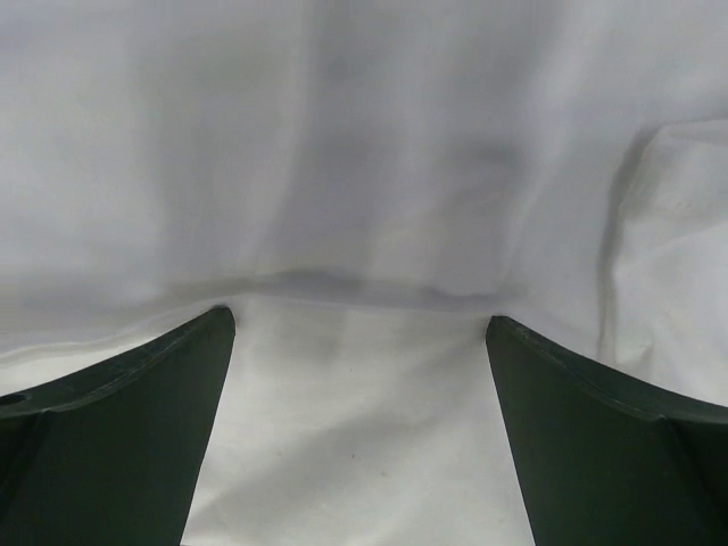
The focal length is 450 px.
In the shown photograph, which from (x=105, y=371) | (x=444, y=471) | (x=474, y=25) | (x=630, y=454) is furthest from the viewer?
(x=444, y=471)

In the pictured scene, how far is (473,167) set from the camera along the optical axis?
12.6 centimetres

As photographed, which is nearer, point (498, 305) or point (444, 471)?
point (498, 305)

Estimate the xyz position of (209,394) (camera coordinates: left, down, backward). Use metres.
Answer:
(0.046, 0.036, -0.131)

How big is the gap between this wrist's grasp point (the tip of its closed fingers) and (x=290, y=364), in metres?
0.030

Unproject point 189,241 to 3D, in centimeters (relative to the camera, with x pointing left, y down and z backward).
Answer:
(5.6, -1.0, -14.2)

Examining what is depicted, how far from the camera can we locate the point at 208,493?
20.1 centimetres

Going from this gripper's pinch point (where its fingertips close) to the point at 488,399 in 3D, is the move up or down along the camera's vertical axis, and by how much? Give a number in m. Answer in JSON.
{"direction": "down", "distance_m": 0.028}

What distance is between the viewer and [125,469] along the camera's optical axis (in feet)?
0.280

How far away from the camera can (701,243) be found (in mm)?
134

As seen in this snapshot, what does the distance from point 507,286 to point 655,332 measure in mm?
49

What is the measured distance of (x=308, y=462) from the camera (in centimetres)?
18.7

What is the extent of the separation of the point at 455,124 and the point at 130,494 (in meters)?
0.115

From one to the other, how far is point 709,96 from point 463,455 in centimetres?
14.6

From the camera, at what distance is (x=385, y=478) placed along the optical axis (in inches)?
7.43

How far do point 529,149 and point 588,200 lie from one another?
2.4 cm

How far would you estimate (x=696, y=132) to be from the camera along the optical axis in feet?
0.402

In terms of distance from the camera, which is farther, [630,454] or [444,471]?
[444,471]

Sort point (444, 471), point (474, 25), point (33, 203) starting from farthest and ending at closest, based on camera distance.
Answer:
1. point (444, 471)
2. point (33, 203)
3. point (474, 25)

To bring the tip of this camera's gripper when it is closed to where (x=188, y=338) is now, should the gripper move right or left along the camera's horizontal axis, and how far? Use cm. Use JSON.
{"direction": "left", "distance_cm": 4.3}

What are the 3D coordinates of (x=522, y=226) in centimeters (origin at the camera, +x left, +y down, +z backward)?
(-4.7, -1.4, -13.4)

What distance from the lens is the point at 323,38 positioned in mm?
117

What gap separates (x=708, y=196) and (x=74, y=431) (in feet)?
0.540

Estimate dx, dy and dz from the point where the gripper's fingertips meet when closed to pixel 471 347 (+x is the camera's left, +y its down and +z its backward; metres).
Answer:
(-0.039, 0.007, -0.001)

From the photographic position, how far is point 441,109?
12.0cm

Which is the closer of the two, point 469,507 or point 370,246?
point 370,246

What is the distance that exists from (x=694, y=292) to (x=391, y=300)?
0.093 meters
